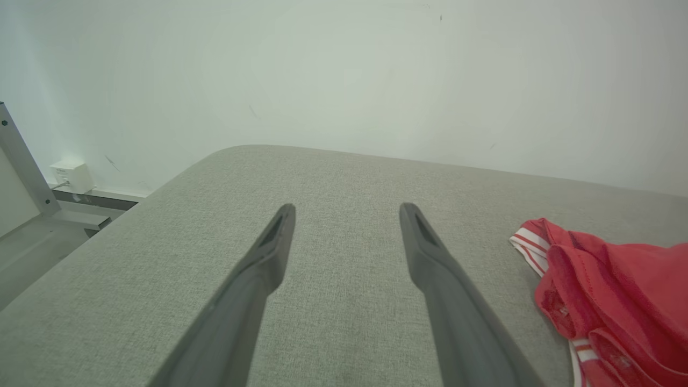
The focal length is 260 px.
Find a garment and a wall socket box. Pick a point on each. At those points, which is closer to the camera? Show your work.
Garment: at (612, 290), depth ≈ 19.3 cm
Wall socket box: at (72, 177), depth ≈ 72.7 cm
Compare the depths: 19.3 < 72.7
Closer: garment
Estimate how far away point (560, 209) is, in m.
0.35
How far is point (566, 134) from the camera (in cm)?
58.1
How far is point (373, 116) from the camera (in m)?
0.61
